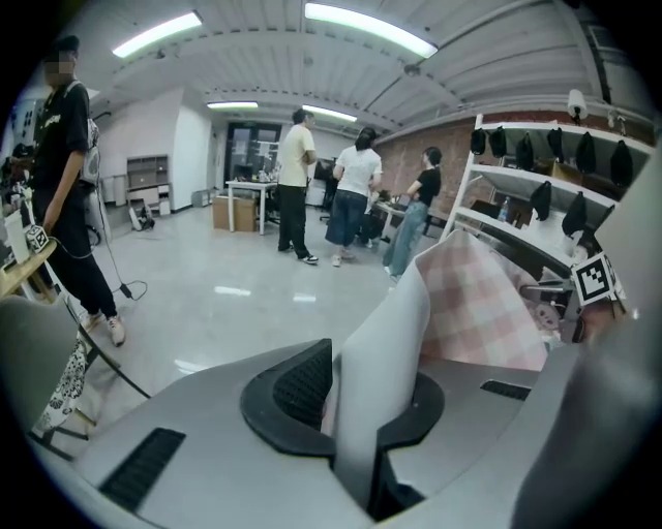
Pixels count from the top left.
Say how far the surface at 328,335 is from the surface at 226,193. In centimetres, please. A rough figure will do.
around 528 centimetres
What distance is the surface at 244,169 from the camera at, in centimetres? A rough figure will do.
around 196 centimetres
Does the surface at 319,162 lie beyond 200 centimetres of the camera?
yes
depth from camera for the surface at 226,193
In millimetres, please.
around 4065 millimetres
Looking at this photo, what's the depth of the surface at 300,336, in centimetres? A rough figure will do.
around 94 centimetres
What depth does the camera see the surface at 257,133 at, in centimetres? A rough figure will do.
around 366 centimetres
